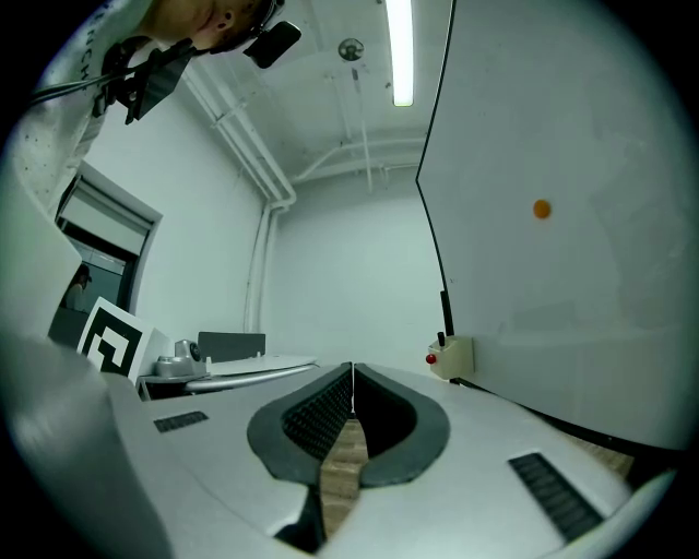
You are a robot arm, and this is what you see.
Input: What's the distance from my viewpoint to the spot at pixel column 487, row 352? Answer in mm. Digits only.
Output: 345
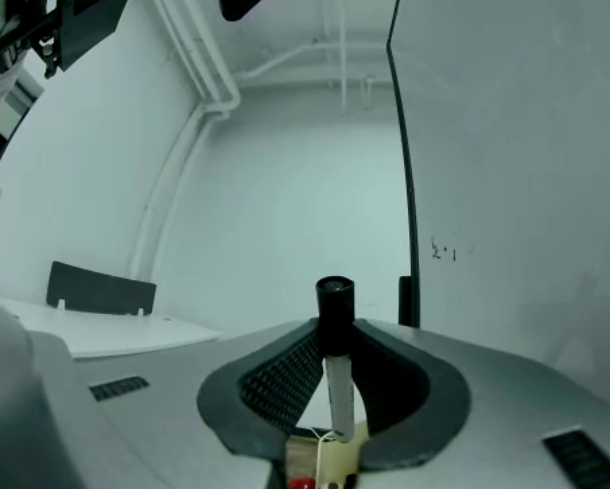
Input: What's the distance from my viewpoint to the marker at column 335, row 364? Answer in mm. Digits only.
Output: 110
